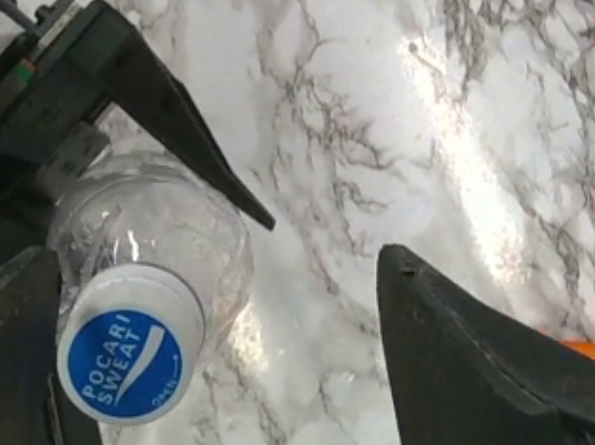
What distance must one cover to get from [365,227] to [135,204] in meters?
0.28

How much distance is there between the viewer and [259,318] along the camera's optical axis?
18.60 inches

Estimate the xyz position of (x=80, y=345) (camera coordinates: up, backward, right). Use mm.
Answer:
(-26, -158, -46)

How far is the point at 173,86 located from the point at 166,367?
0.13 m

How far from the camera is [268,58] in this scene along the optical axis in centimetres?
49.8

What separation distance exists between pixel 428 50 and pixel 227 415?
261 millimetres

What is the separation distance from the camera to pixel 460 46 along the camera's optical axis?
47.0 centimetres

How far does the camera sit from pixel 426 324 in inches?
4.29

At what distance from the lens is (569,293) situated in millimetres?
434

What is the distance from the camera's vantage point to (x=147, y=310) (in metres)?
0.16

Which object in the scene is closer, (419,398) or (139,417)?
(419,398)

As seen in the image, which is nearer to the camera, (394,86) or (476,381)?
(476,381)

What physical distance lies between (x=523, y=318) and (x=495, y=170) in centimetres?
8.8

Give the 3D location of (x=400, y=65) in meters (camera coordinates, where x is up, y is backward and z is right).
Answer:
(0.101, -0.477, 0.065)

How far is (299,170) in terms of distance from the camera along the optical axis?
481 millimetres

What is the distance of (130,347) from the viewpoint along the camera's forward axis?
16.0cm

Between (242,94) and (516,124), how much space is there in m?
0.18

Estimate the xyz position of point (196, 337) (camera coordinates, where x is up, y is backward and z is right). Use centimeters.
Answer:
(-2.6, -17.0, -2.3)

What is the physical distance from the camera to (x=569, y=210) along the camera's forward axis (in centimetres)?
44.1

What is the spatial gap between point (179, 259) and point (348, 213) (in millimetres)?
283

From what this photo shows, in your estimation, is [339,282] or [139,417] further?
[339,282]

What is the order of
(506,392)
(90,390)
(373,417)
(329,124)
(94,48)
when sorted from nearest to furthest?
(506,392) < (90,390) < (94,48) < (373,417) < (329,124)

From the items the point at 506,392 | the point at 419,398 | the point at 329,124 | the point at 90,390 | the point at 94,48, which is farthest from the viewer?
the point at 329,124
